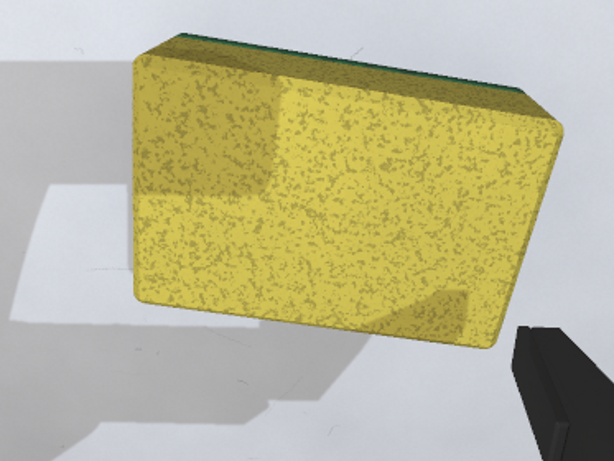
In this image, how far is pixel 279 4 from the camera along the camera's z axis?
0.503ft

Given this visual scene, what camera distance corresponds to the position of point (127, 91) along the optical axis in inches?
6.47

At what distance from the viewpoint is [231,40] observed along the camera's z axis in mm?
157

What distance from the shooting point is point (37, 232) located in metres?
0.183

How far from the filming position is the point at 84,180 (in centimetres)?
17.5

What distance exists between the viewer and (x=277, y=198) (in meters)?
0.135

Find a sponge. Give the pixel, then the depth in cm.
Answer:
(333, 190), 13.4 cm

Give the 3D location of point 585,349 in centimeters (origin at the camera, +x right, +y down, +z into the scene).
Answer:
(8.7, 3.7, 18.7)

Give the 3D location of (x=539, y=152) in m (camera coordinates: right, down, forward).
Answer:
(0.048, -0.016, 0.127)

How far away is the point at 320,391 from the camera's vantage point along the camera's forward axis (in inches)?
7.86

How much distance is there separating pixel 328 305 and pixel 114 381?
9.3 centimetres

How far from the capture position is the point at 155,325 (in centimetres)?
19.3
